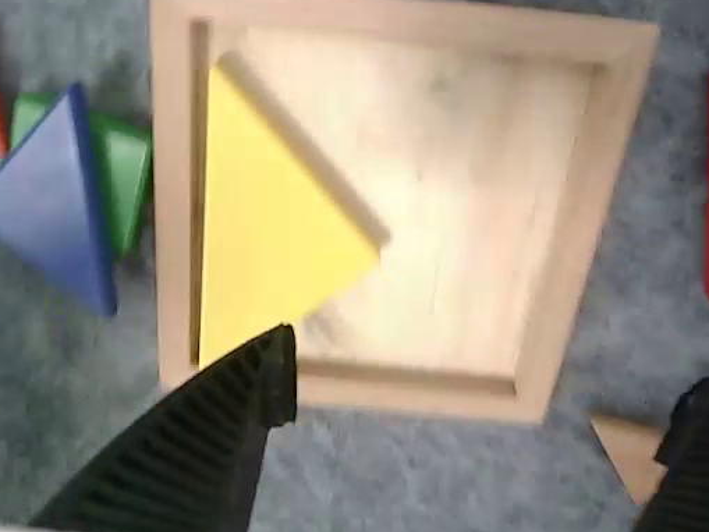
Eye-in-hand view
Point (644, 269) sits 195 millimeters from the camera.
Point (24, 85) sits 178 millimeters from the camera.
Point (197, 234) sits 189 millimeters from the camera.
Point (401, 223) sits 186 millimeters from the camera.
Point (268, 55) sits 169 millimeters from the camera.
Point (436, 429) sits 221 millimeters from the camera.
